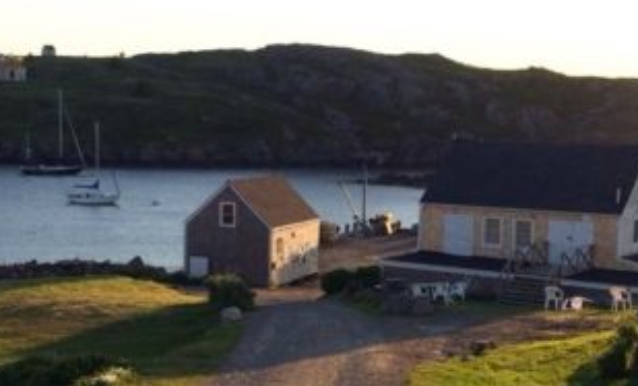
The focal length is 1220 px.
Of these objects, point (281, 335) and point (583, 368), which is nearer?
point (583, 368)

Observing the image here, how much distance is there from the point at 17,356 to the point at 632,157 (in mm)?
33802

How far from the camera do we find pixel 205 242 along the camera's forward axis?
2668 inches

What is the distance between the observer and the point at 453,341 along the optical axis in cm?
3734

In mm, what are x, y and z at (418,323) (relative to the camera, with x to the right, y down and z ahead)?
(3462, 4551, 42457)

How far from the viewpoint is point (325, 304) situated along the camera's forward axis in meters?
50.6

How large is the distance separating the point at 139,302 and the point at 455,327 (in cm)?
1627

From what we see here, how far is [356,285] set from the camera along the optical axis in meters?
55.5

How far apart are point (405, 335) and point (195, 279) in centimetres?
3044

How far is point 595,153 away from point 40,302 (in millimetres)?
28194

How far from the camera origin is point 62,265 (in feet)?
243

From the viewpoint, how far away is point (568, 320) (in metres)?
42.9

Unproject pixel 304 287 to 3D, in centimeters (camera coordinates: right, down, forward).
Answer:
(-80, 526, 6713)

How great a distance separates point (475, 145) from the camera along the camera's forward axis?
63.0 meters

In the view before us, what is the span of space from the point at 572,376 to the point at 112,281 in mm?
36211

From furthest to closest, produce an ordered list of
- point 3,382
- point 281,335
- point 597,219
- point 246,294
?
point 597,219, point 246,294, point 281,335, point 3,382

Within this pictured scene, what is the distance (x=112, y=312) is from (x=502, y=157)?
2323 cm

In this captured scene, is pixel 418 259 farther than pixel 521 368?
Yes

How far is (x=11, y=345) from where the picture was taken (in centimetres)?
4041

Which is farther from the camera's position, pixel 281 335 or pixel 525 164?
pixel 525 164

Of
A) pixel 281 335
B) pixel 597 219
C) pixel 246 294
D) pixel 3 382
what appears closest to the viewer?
pixel 3 382

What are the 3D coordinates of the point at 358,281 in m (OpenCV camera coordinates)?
(1.82, 4.13, 56.49)

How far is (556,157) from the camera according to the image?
61176mm
